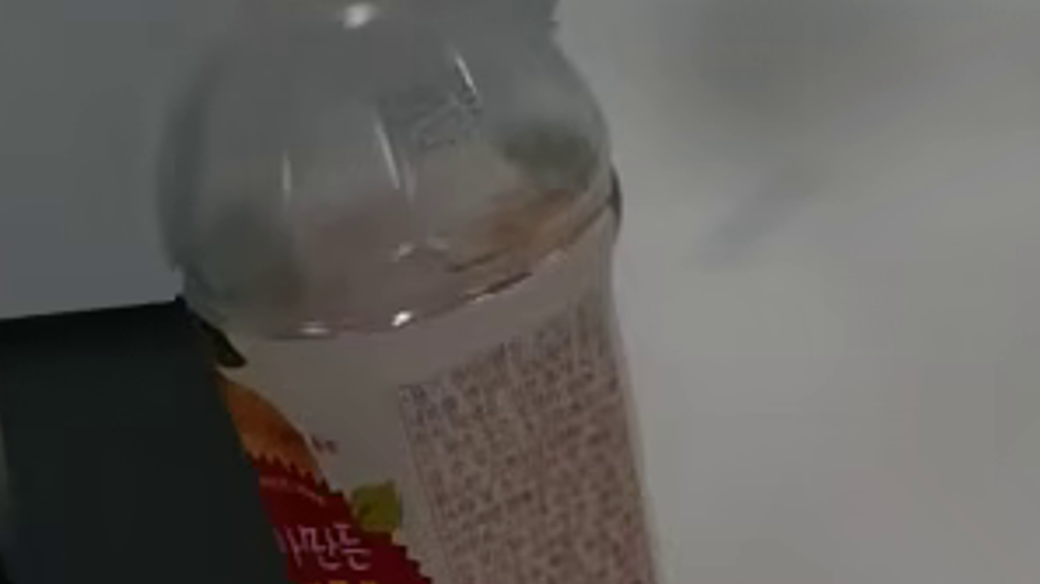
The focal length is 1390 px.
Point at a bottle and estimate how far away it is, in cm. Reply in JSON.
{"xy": [393, 239], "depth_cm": 18.1}
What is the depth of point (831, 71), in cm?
56.5
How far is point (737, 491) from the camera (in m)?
0.356
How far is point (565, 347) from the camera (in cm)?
19.7
